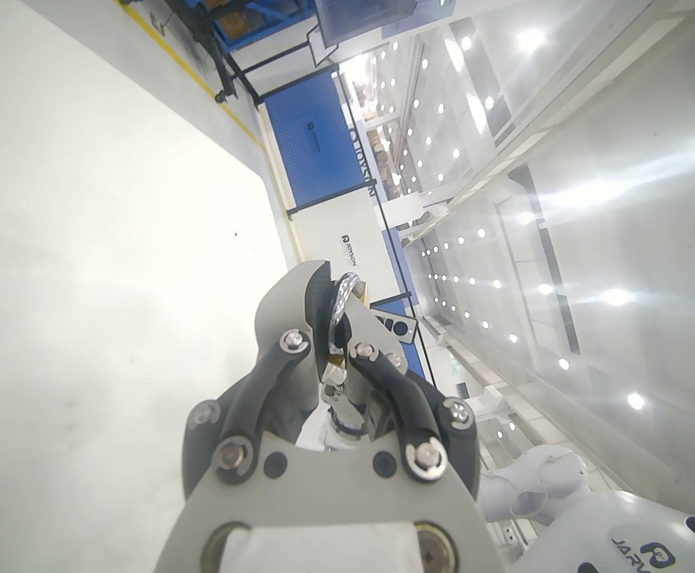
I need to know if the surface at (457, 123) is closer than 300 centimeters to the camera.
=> No.
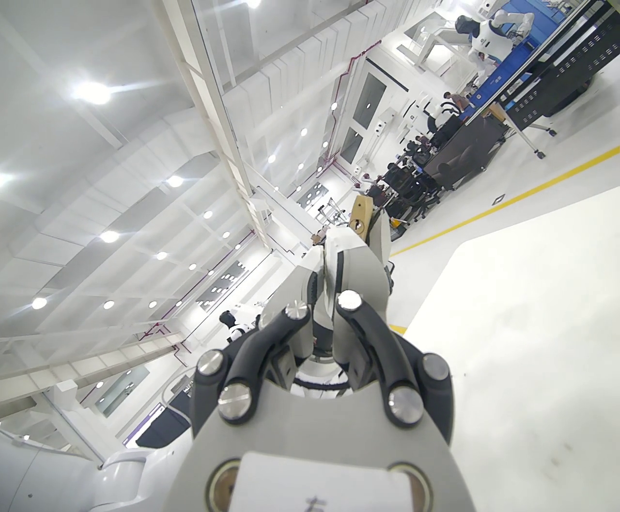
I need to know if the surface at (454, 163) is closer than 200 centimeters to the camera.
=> No.
